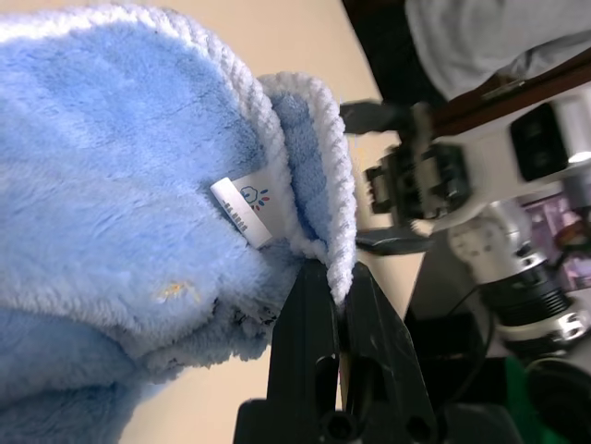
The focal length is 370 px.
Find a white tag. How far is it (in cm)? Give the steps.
Position in the image: (228, 196)
Edge pixels: (218, 181), (263, 244)
Span in pixels = √((263 − 218)² + (244 − 181)²) = 77 px
Real span ≈ 2.7 cm
Distance from the camera = focal length × real span / span in pixels = 370 × 2.7 / 77 = 13.0 cm
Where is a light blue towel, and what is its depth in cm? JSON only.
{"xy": [132, 282], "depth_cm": 10.4}
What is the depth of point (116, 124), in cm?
11.8
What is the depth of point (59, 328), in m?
0.101
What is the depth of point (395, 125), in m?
0.250
